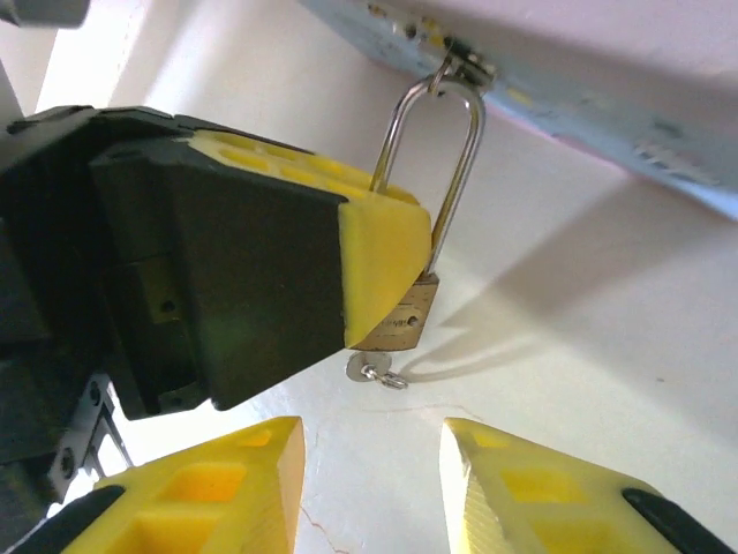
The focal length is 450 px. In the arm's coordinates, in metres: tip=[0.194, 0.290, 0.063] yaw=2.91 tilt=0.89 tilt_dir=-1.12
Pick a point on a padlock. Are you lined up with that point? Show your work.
Padlock: at (401, 324)
Spot straight below the gripper: (483, 414)
Offset right in the picture: about -0.018 m
Offset up in the picture: about 0.027 m
Picture right, in the arm's axes = (cos(yaw), sin(yaw)) = (cos(2.91), sin(2.91)) = (-0.973, 0.230)
Picture up, in the arm's axes = (-sin(yaw), cos(yaw)) = (-0.230, -0.973)
Move = offset right * picture right + offset up * picture up = -0.018 * (-0.973, 0.230) + 0.027 * (-0.230, -0.973) = (0.011, -0.030) m
New position = tip + move = (0.194, 0.290) + (0.011, -0.030) = (0.205, 0.260) m
Length of the move = sqrt(0.011^2 + (-0.030)^2) = 0.032 m
Lined up (within 0.02 m)? 0.032 >= 0.02, so no
